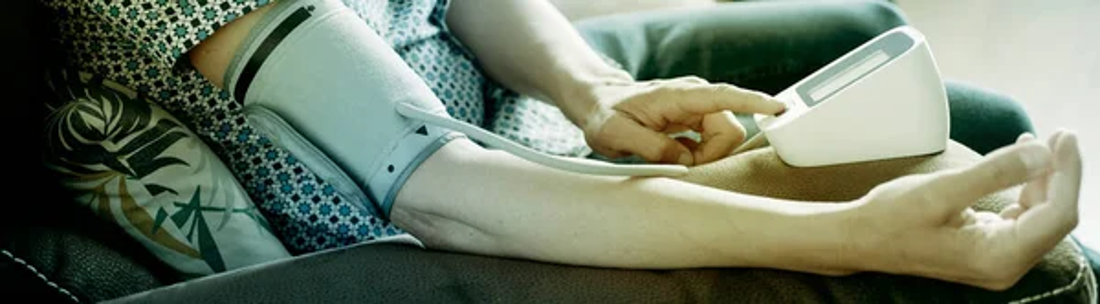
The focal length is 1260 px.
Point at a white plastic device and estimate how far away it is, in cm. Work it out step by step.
Location: (864, 107)
Endpoints: (769, 140), (941, 79)
Size in pixels = sqrt((941 - 769)**2 + (140 - 79)**2) = 182 px
Physical size ~ 10.5 cm
Distance from the camera = focal length * physical size / size in pixels = 1260 * 10.5 / 182 = 72.7 cm
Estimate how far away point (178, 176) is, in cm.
79.6
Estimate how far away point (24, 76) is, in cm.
74.3
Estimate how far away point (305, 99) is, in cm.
72.7
